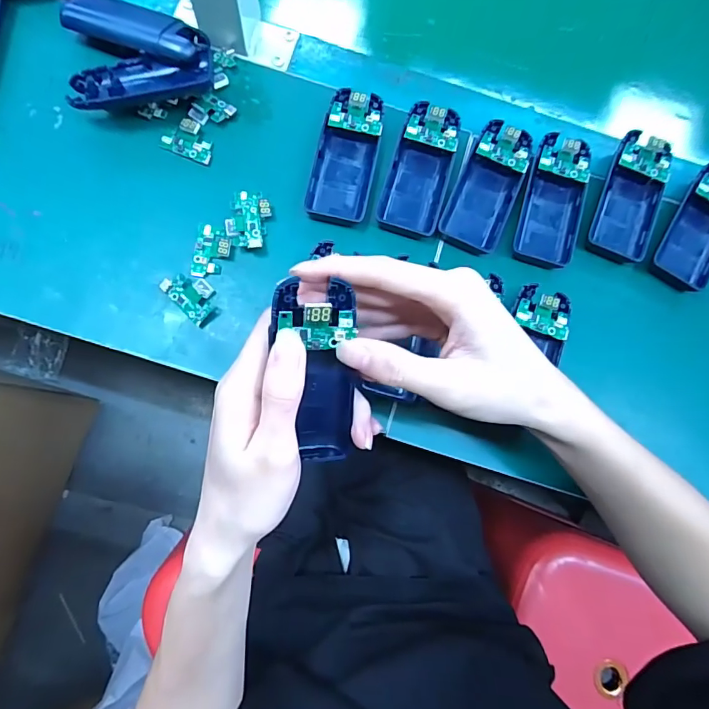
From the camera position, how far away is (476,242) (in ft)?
1.137

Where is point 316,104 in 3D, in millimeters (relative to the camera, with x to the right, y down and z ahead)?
(-31, -200, 366)

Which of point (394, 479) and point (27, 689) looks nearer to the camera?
point (394, 479)

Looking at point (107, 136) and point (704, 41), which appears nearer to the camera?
point (107, 136)

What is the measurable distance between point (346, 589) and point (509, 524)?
1.074 ft

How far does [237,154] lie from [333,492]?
0.321 meters

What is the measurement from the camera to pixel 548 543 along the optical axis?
622 mm

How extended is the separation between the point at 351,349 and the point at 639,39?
540mm

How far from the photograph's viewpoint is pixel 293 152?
1.173 feet

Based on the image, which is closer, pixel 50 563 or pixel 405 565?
pixel 405 565

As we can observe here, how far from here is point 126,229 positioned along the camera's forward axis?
341 millimetres

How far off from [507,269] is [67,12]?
0.375 m

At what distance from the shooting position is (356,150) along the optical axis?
0.354m

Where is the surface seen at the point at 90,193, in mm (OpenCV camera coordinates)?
(-197, -121, 344)

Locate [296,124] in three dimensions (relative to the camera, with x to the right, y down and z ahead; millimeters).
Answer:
(-46, -181, 362)

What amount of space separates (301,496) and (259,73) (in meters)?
0.388

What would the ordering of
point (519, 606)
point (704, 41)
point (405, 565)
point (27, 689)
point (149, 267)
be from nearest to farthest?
point (149, 267) < point (405, 565) < point (704, 41) < point (519, 606) < point (27, 689)

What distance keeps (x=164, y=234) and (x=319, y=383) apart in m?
0.185

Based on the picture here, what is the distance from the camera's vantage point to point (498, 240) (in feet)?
1.133

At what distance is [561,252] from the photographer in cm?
34.6

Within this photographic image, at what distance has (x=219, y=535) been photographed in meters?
0.233

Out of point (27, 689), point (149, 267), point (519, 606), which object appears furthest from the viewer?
point (27, 689)

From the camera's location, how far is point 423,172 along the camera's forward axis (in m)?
0.358
